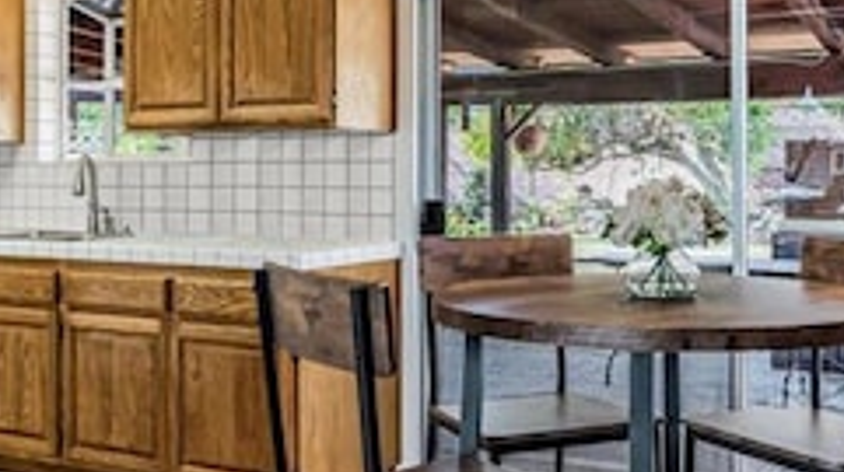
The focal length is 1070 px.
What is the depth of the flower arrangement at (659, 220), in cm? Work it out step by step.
Endpoints: (606, 234), (724, 214)
Real span ≈ 23.1 cm
Apparent span = √((724 − 606)² + (234 − 214)²) = 120 px
Depth = focal length × real span ÷ apparent span = 1070 × 23.1 ÷ 120 = 206.0 cm
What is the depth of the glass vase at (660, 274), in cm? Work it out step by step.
Endpoints: (621, 273), (700, 273)
Real span ≈ 15.6 cm
Apparent span = 700 − 621 = 79 px
Depth = focal length × real span ÷ apparent span = 1070 × 15.6 ÷ 79 = 211.3 cm
